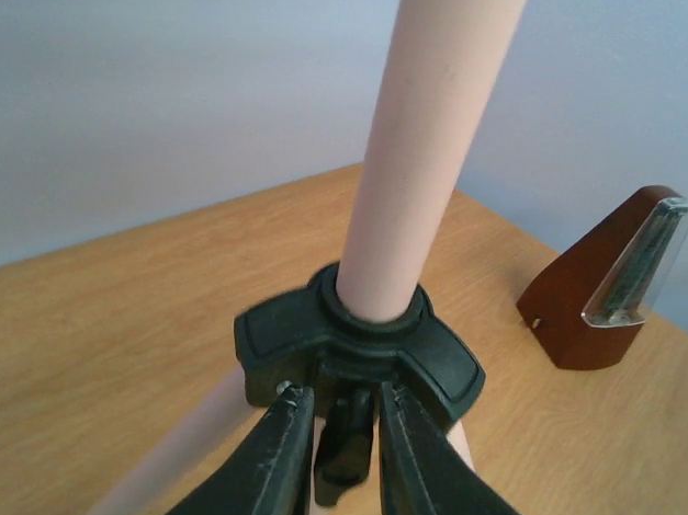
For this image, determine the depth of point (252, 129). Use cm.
Point (252, 129) is at a depth of 57.7 cm.
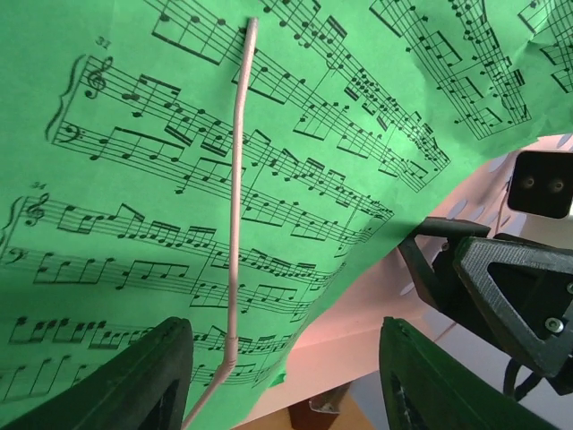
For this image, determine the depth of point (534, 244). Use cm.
Point (534, 244) is at a depth of 19.5 cm.
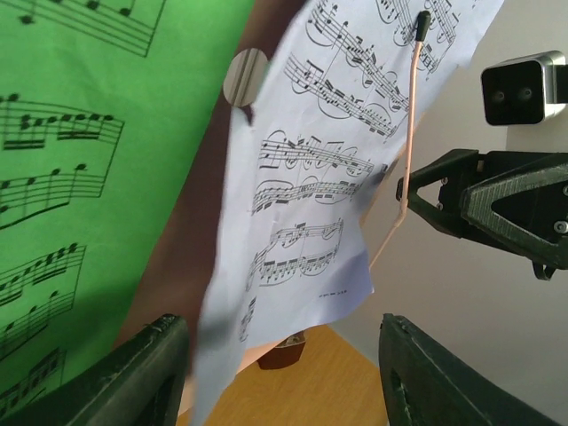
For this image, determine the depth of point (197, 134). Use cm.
Point (197, 134) is at a depth of 10.5 cm.
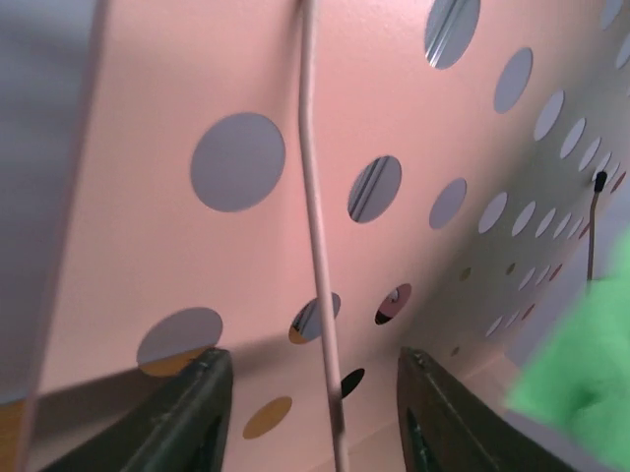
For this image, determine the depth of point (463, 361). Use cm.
Point (463, 361) is at a depth of 27.5 cm.
